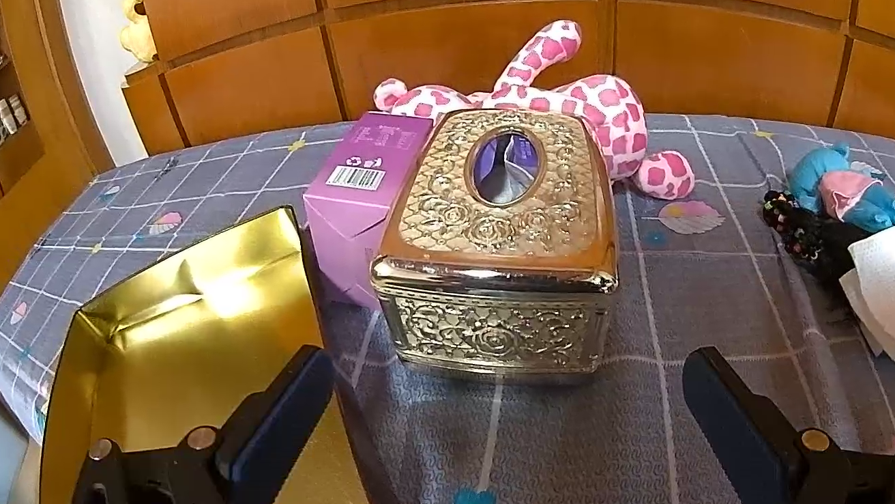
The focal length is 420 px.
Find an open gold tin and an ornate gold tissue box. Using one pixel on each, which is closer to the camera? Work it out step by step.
Open gold tin: pixel (192, 364), depth ≈ 25.3 cm
Ornate gold tissue box: pixel (504, 239), depth ≈ 19.3 cm
Compare the depths: 19.3 < 25.3
Closer: ornate gold tissue box
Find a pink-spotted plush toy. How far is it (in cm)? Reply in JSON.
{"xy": [578, 109], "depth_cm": 30.4}
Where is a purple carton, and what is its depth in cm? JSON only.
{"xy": [361, 186], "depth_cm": 24.6}
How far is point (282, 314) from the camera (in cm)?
29.3
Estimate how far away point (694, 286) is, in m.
0.293
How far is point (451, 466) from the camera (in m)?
0.200
